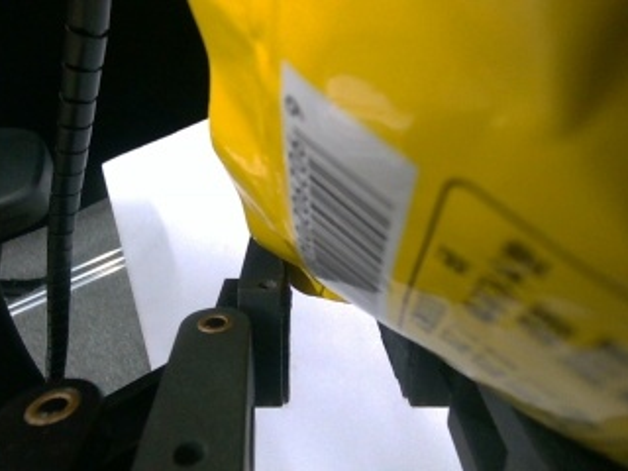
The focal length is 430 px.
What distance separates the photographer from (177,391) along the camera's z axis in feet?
0.190

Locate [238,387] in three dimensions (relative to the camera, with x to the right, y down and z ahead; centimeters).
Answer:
(-1.1, 2.1, 6.0)

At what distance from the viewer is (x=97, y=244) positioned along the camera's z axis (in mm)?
1209

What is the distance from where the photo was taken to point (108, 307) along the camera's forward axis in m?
1.057

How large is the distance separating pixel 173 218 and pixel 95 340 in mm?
870

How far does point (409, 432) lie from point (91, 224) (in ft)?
4.282

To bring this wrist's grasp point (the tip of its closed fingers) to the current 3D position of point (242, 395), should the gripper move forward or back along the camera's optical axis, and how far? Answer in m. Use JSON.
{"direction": "back", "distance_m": 0.054}

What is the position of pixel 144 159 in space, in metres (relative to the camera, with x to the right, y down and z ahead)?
(-0.136, -0.060, 0.336)

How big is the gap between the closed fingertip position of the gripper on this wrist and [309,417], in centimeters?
11.2

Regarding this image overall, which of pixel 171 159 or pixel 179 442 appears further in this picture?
pixel 171 159

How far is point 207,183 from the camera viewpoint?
30.6cm

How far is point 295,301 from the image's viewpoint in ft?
0.771

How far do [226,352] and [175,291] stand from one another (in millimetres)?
196

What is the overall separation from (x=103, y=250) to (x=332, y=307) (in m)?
1.137

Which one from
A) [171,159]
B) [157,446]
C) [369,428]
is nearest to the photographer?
[157,446]

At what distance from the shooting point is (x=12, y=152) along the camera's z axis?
8.48 inches

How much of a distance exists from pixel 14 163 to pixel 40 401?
198mm

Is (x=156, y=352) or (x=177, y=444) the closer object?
(x=177, y=444)

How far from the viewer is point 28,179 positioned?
20.0 cm

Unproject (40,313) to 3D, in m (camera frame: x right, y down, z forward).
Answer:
(-0.688, 0.195, 1.043)

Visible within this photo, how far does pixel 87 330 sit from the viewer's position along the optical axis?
40.17 inches

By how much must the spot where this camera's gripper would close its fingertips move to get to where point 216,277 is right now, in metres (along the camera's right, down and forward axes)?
(-0.063, 0.019, 0.140)

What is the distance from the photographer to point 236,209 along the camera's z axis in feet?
0.940

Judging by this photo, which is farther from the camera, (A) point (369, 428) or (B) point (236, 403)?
(A) point (369, 428)

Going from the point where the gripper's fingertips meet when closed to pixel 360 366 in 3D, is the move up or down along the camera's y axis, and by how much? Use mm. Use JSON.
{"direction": "down", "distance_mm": 56}

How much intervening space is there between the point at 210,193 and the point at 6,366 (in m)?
0.182

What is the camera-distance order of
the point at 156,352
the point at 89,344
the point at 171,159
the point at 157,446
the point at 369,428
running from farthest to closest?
1. the point at 89,344
2. the point at 171,159
3. the point at 156,352
4. the point at 369,428
5. the point at 157,446
